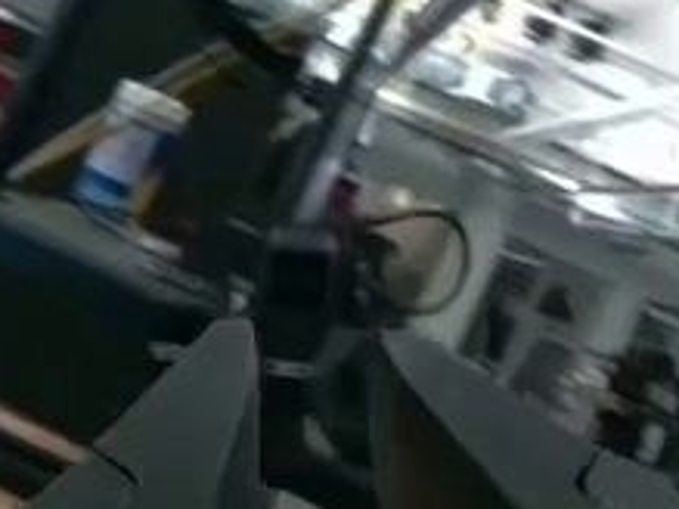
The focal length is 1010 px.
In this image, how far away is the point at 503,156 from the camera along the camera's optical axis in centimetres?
491.4

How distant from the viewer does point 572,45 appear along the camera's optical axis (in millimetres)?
4849

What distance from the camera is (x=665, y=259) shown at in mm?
4875

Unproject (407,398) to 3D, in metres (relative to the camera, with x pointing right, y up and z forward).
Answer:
(0.006, -0.012, 0.090)

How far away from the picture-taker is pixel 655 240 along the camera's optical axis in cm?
488.9

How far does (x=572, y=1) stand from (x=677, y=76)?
0.59 meters

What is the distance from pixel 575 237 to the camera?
4.88 meters

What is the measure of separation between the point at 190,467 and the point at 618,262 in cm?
496.8

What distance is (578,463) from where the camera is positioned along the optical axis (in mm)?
77

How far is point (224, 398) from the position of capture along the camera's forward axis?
85 mm

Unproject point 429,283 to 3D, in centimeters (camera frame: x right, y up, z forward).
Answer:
(5.3, -1.7, 63.6)

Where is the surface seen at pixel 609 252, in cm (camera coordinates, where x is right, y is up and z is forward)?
(124.2, 1.6, 487.6)

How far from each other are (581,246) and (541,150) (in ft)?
1.61

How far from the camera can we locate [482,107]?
4906mm

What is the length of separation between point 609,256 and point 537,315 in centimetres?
43.6

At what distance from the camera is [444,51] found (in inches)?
192.75
